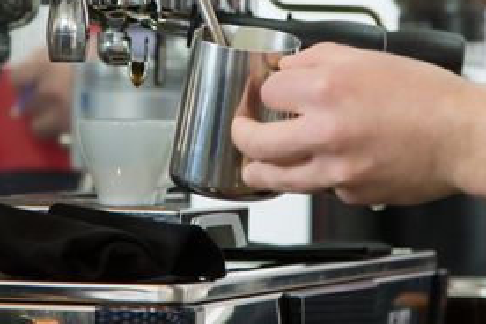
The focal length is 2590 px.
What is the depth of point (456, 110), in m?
1.620
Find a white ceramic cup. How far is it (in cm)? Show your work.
Pixel: (127, 157)
Edge pixels: (101, 118), (155, 203)
Span in pixels = sqrt((155 - 101)^2 + (203 - 118)^2) = 101 px
Physical span ≈ 7.9 cm
Distance = focal length * physical span / span in pixels = 2590 * 7.9 / 101 = 202.6 cm
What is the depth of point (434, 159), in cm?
162.6
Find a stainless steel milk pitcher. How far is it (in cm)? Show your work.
Pixel: (220, 104)
Edge pixels: (196, 192), (249, 27)
Span in pixels = sqrt((249 - 196)^2 + (192 - 27)^2) = 173 px
Physical span ≈ 11.2 cm
Distance = focal length * physical span / span in pixels = 2590 * 11.2 / 173 = 167.7 cm
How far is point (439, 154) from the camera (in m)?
1.623
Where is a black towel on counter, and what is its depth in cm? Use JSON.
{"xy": [92, 243], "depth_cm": 174.4}
